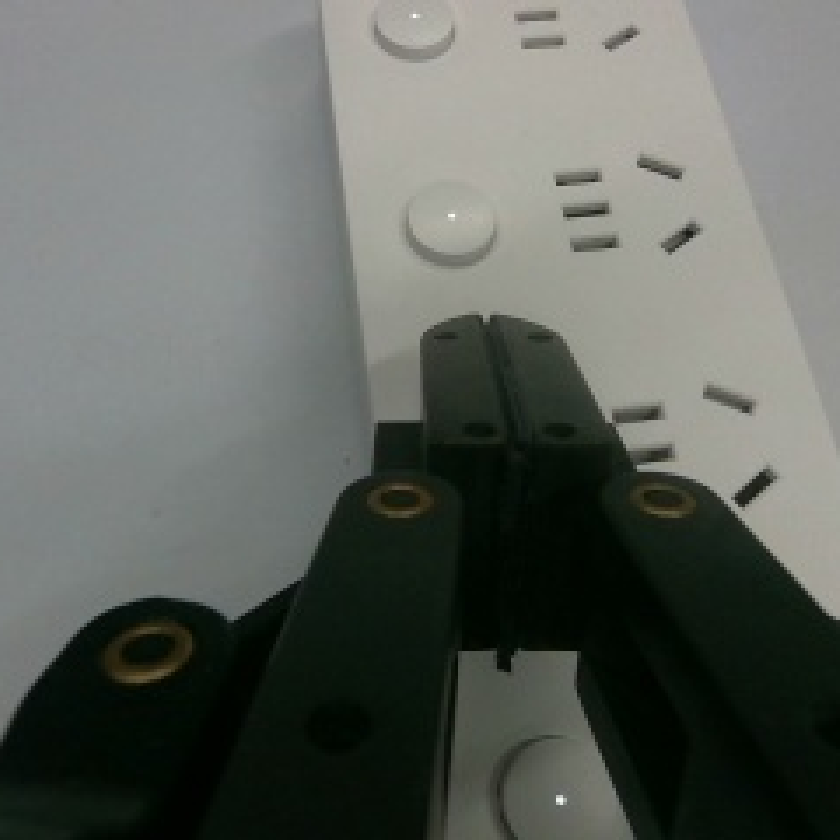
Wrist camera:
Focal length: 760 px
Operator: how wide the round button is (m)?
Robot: 0.014 m
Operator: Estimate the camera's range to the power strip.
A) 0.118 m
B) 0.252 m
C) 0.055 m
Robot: A
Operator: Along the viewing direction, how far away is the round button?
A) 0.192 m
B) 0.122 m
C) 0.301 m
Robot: B
